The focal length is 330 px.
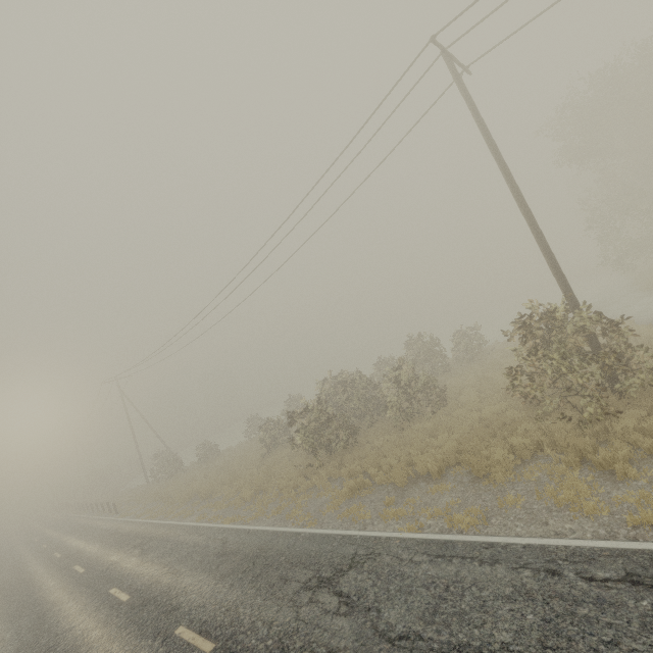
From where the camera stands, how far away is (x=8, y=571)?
2192 cm

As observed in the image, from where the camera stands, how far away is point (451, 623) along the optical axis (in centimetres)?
486

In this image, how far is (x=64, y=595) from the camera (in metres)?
13.0

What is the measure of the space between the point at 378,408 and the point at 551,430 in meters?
11.4

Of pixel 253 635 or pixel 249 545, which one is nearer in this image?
pixel 253 635

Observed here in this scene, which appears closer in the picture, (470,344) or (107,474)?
(470,344)

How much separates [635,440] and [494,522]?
378 centimetres

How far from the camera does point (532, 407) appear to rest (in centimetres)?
1170

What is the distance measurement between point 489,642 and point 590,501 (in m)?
3.65

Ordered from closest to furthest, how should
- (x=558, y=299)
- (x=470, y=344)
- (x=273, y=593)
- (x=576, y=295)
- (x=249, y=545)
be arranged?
1. (x=273, y=593)
2. (x=249, y=545)
3. (x=470, y=344)
4. (x=576, y=295)
5. (x=558, y=299)

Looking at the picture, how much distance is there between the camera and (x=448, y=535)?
693 centimetres

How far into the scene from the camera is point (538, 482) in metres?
7.60

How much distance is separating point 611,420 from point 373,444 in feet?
29.7

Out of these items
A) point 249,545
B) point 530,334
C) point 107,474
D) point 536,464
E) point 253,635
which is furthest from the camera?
point 107,474

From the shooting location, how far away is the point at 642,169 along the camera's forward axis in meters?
28.1

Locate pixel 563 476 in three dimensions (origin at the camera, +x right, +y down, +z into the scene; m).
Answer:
(5.37, 3.41, 7.39)

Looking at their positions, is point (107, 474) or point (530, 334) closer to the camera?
point (530, 334)

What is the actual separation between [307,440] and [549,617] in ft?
37.2

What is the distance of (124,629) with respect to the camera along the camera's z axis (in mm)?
8609

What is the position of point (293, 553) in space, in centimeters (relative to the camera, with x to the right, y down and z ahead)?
(-89, 608, 875)

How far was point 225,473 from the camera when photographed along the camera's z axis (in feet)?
72.5
